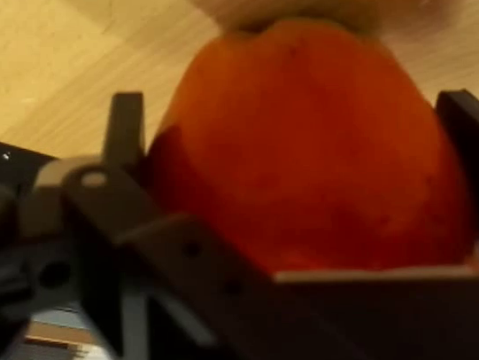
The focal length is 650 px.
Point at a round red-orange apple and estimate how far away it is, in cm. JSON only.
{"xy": [303, 166], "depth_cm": 11.6}
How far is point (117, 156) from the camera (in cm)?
12.8
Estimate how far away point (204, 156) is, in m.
0.123
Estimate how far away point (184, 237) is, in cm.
9.2
